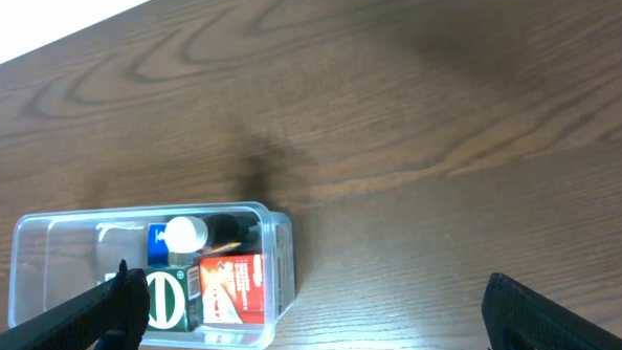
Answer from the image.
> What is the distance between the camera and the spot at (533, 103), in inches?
13.4 in, roughly.
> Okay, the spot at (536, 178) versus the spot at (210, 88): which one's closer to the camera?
Pretty sure it's the spot at (536, 178).
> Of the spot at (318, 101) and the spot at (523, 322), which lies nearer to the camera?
The spot at (523, 322) is in front.
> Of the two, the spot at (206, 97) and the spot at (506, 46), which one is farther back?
The farther one is the spot at (206, 97).
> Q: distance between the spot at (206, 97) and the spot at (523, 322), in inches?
I get 17.3 in.
